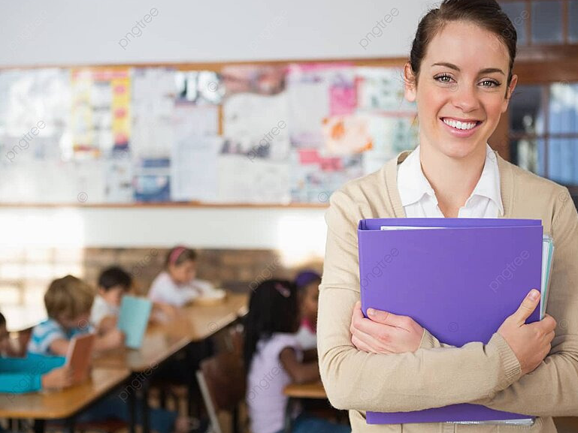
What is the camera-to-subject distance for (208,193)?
17.8 feet

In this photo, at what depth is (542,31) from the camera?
199 inches

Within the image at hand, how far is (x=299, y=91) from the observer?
5321mm

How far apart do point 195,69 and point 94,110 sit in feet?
2.50

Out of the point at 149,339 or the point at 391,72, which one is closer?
the point at 149,339

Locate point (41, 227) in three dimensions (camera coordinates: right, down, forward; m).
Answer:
(-1.73, 0.07, 5.63)

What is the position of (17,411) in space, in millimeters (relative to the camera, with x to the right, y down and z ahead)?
(-894, 644, 2660)

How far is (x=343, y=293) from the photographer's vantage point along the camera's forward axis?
1.22 m

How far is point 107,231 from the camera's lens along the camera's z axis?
219 inches

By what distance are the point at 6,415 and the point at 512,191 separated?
2.04 metres

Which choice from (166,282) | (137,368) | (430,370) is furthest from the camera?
(166,282)

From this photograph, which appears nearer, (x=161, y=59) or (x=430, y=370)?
(x=430, y=370)

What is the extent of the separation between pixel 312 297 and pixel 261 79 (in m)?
1.85

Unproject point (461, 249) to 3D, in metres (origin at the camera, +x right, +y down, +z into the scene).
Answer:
(0.23, 0.04, 1.07)

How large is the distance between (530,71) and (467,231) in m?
4.33

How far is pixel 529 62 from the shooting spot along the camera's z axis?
16.7 ft

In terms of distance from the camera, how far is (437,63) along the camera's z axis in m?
1.21

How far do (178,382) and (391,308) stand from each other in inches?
132

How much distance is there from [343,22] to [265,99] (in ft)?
2.34

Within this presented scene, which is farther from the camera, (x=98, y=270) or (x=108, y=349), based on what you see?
(x=98, y=270)

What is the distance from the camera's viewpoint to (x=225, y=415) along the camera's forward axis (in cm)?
490

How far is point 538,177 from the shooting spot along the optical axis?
4.23ft

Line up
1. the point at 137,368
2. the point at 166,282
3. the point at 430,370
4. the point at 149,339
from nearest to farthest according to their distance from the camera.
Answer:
1. the point at 430,370
2. the point at 137,368
3. the point at 149,339
4. the point at 166,282
